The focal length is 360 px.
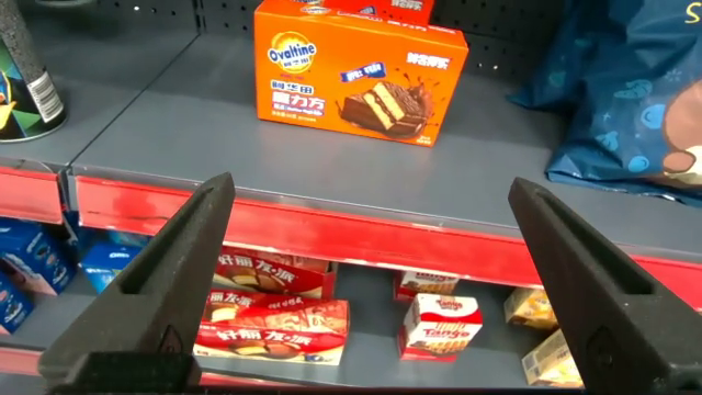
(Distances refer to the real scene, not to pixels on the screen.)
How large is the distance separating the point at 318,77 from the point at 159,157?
0.161m

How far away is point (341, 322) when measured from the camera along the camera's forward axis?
56.3 centimetres

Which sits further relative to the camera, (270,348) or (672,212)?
(270,348)

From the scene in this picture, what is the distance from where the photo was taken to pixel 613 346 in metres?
0.075

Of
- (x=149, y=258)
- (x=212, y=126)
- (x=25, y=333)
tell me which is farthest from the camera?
(x=25, y=333)

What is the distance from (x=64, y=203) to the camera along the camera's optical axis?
29.0 cm

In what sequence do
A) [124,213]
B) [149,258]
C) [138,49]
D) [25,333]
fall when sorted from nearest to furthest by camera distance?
1. [149,258]
2. [124,213]
3. [138,49]
4. [25,333]

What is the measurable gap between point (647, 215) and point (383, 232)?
25.9 centimetres

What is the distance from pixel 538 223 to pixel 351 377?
590 mm

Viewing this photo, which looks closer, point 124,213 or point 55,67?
point 124,213

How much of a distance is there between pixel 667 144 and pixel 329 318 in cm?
46.6

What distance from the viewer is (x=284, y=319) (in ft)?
1.817

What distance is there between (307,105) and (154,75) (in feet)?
0.603

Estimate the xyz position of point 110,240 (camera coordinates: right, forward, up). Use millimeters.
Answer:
(-399, 588, -73)

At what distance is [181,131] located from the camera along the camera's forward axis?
340 millimetres

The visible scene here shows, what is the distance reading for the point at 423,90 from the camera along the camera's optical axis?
34.6cm

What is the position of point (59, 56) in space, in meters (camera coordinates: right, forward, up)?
(-0.325, 0.396, 0.156)

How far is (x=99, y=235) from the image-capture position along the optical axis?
653mm

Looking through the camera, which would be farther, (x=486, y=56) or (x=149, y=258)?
(x=486, y=56)

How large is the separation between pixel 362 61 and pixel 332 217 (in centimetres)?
15.0

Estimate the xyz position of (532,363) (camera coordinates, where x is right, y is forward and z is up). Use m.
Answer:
(0.328, 0.647, -0.303)

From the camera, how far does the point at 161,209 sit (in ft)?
0.935

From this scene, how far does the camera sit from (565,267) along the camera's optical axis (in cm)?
9.3
